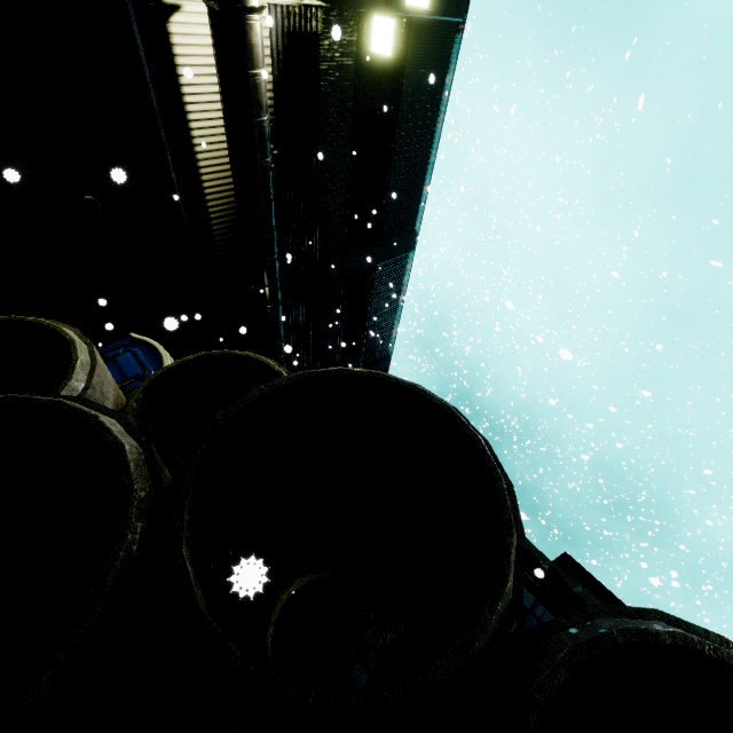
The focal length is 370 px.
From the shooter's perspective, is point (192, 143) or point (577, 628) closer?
point (577, 628)

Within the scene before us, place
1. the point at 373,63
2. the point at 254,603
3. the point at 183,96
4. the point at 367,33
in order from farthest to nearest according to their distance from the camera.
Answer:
1. the point at 373,63
2. the point at 367,33
3. the point at 183,96
4. the point at 254,603

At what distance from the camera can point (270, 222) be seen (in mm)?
9766

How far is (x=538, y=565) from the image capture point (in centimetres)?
883

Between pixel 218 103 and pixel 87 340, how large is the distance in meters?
7.51

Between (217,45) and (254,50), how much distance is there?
71 centimetres

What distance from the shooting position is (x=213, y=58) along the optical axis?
8.05 metres

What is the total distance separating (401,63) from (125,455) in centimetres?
1367

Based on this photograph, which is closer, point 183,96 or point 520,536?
point 520,536

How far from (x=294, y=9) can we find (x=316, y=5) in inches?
21.0

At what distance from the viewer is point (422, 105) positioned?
42.0 ft

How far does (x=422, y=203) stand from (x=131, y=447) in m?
14.9

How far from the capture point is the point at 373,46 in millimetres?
8562

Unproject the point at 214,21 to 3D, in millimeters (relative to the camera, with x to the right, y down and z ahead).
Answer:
(-2832, -6444, 6840)

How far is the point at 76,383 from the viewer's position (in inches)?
138

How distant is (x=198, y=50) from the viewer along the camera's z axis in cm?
780

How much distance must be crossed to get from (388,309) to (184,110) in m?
12.7

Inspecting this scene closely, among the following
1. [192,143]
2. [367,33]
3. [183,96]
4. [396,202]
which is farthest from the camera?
[396,202]

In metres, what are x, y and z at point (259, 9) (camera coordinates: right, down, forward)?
(-2.00, -6.67, 6.86)

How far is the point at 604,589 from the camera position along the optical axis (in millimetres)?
11430

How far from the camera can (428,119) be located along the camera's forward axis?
527 inches

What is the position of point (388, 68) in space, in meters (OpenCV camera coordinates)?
(0.68, -9.09, 11.17)

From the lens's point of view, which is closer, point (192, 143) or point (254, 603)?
point (254, 603)
